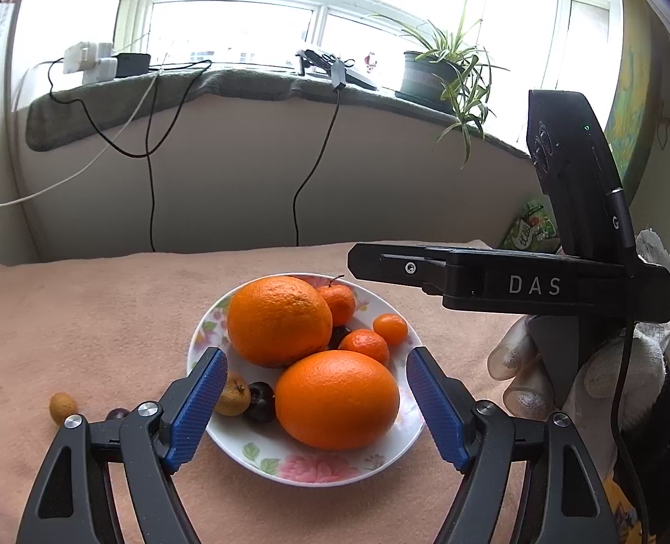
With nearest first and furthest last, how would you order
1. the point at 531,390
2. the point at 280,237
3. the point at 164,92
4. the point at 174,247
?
the point at 531,390
the point at 164,92
the point at 174,247
the point at 280,237

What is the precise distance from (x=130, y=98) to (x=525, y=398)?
493 millimetres

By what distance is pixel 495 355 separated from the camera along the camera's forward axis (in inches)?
5.66

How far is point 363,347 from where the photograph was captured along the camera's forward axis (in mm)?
197

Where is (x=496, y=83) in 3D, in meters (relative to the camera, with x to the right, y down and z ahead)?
(0.994, -1.124, 1.224)

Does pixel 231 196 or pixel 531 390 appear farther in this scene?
pixel 231 196

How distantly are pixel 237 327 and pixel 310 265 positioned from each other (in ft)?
0.528

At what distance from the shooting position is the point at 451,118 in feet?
1.492

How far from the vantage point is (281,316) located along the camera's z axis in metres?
0.164

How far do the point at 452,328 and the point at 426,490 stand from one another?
0.181 m

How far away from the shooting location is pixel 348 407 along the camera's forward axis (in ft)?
0.450

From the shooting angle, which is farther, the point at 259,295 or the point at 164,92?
the point at 164,92

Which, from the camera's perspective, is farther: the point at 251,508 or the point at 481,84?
the point at 481,84

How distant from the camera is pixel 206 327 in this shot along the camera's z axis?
0.626ft

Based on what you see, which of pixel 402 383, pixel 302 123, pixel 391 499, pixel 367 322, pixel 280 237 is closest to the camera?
pixel 391 499

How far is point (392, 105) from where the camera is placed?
0.403 meters

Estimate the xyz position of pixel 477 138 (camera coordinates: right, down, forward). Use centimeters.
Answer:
(30.5, -28.1, 50.1)

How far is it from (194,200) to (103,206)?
15.4 centimetres

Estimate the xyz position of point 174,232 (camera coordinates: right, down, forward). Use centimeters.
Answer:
(-25.2, -6.3, 39.5)

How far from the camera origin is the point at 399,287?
0.327m

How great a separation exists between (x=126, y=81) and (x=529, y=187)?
3.134ft

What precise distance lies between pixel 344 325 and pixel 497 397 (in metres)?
0.171

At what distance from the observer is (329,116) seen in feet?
1.250
